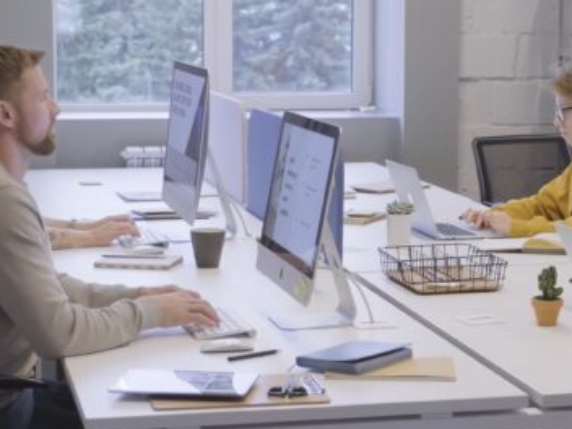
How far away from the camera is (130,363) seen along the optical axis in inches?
107

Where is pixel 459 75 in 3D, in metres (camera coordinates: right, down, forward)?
(0.69, -0.56, 6.13)

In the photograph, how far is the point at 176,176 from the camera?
4.17m

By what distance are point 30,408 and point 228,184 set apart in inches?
61.8

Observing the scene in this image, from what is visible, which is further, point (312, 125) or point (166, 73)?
point (166, 73)

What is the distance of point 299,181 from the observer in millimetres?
3013

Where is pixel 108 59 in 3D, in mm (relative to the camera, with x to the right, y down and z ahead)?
(-711, -621, 6200)

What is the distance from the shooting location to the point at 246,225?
14.2ft

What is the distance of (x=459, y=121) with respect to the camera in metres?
6.17

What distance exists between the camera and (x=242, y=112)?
412cm

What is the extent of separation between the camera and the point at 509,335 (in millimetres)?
2905

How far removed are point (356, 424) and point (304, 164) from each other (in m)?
0.72

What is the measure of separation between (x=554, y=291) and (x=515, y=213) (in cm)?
157

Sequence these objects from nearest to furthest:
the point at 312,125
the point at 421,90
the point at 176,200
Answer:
1. the point at 312,125
2. the point at 176,200
3. the point at 421,90

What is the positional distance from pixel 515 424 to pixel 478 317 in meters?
0.60

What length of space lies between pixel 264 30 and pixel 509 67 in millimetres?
1018

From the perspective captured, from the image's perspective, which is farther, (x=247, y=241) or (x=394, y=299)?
(x=247, y=241)

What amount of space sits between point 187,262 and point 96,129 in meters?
2.25

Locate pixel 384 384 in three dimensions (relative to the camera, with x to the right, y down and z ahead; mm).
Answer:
(163, 282, 2543)

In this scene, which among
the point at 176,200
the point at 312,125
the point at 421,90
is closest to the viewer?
the point at 312,125

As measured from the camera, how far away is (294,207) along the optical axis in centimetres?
302

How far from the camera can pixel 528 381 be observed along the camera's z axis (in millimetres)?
2561
